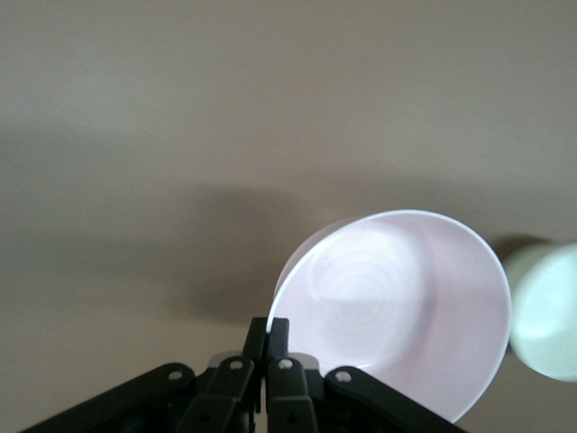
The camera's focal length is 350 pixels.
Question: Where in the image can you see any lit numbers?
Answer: This photo doesn't show any lit numbers.

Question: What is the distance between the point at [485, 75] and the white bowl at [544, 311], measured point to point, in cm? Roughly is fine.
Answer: 20 centimetres or so.

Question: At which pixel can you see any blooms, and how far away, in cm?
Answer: I don't see the blooms anywhere in the frame.

